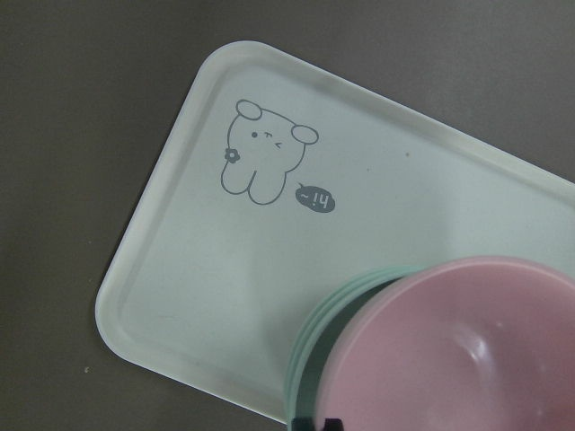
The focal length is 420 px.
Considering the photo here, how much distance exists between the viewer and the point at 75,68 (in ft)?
0.897

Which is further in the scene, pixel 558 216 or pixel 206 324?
pixel 558 216

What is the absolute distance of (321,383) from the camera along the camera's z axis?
17.5cm

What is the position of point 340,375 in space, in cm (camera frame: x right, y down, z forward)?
(2.5, 7.4, 19.7)

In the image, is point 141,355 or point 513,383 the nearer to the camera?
point 513,383

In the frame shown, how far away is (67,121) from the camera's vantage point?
272mm

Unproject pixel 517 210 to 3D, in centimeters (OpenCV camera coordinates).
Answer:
(16.1, -0.5, 29.3)

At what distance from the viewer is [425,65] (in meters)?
0.292

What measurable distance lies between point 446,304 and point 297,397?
0.085 m

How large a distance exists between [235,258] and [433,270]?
0.133 m

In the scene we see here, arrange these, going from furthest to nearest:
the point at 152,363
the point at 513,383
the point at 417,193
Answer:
1. the point at 417,193
2. the point at 152,363
3. the point at 513,383

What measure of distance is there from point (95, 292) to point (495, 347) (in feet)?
0.776

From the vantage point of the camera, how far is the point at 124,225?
272 mm

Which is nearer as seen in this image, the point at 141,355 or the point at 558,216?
the point at 141,355

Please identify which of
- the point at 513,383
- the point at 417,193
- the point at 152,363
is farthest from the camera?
the point at 417,193

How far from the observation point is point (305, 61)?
11.24 inches

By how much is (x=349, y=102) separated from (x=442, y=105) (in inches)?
2.62

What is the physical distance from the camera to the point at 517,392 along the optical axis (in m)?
0.210

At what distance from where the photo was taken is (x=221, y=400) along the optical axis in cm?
27.2

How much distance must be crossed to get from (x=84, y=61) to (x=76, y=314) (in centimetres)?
16.5

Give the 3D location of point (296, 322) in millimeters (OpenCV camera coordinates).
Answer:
(6, 70, 277)

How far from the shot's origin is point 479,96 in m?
0.294

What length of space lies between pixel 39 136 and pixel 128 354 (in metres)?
0.151
